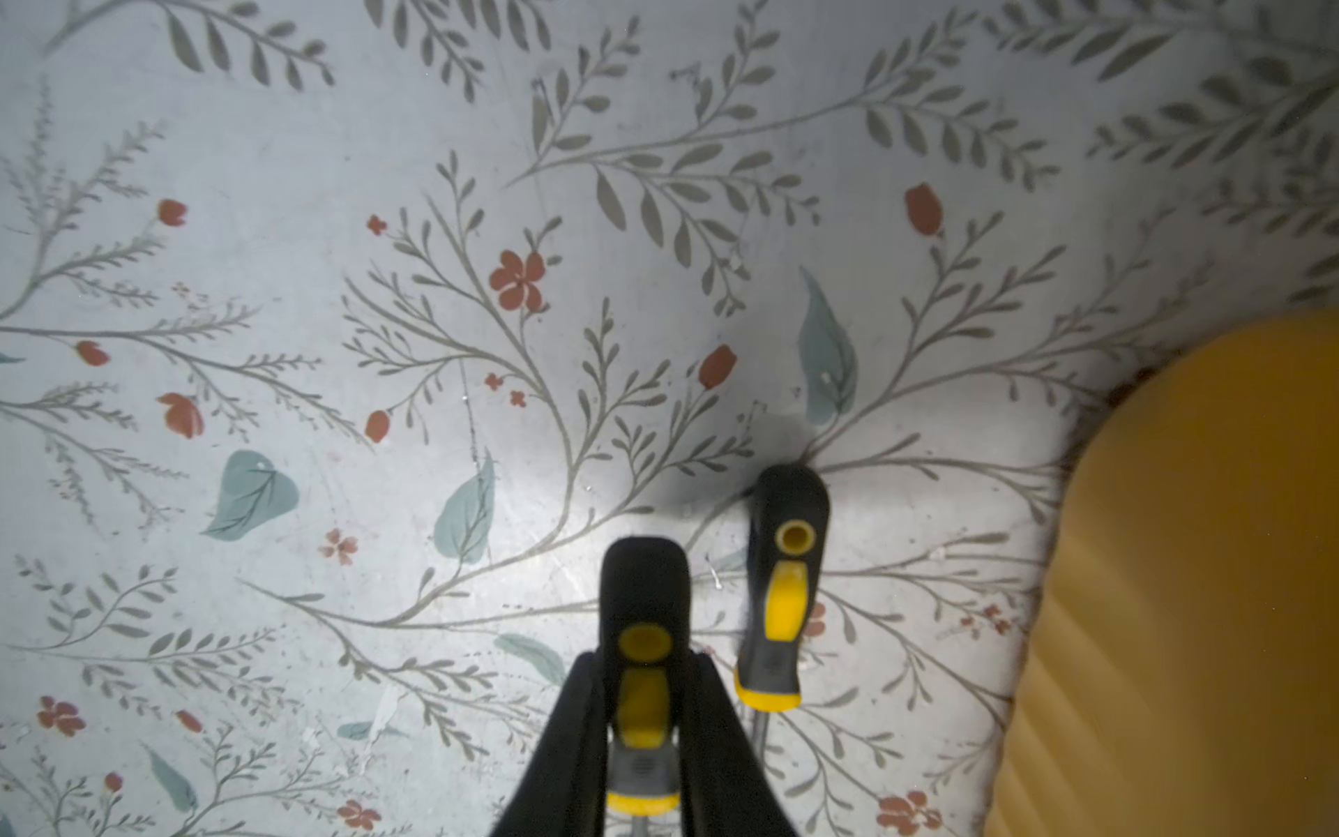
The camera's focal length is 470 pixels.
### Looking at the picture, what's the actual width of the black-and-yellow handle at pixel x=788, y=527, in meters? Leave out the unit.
0.015

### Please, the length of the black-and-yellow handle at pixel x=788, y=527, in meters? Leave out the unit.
0.062

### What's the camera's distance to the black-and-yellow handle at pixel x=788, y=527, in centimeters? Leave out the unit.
10.0

